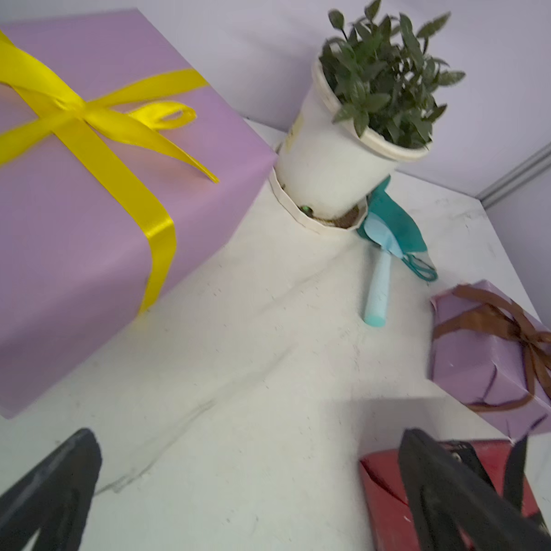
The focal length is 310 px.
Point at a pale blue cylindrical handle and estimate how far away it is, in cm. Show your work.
Location: (379, 288)
Edge pixels: (373, 326), (384, 248)
Span in the image = √((384 − 373)² + (326 − 248)²) = 79 px
True span ≈ 11.0 cm
Distance from the camera = focal length × true span / span in the image = 310 × 11.0 / 79 = 43.2 cm
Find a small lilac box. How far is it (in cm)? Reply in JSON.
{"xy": [477, 364], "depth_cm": 35.1}
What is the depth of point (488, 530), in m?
0.065
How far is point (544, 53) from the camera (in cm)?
48.1
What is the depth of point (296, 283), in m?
0.379
